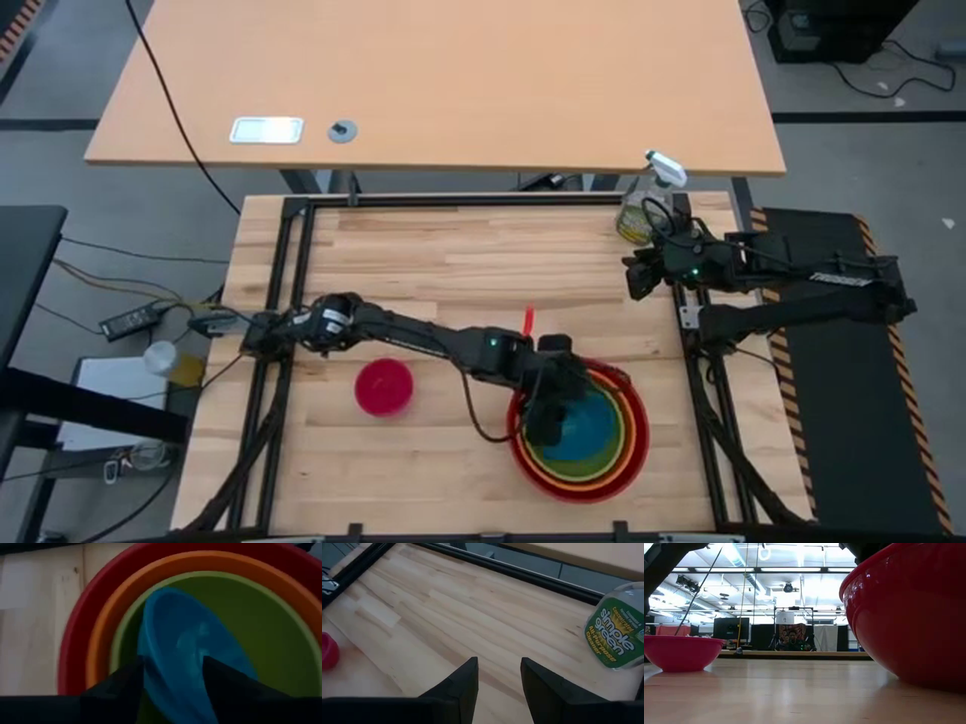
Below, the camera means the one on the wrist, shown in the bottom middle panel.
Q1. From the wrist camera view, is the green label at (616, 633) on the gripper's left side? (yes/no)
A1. no

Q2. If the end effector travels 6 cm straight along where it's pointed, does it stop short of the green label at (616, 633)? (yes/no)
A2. yes

